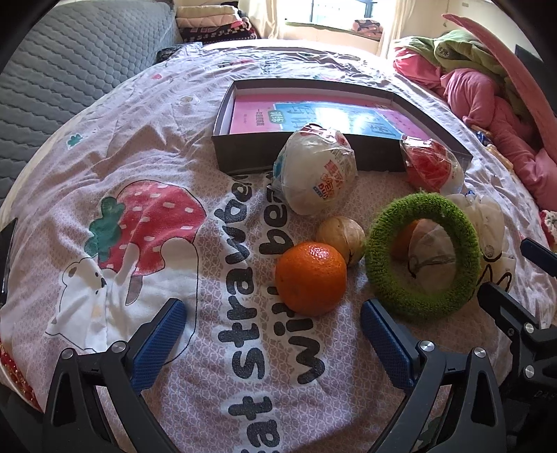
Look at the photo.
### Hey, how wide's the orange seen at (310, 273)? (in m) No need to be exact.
0.04 m

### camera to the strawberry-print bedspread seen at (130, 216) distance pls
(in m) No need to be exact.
0.14 m

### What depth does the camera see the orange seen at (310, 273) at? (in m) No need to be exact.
0.10 m

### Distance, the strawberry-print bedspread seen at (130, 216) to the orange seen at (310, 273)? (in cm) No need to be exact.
14 cm

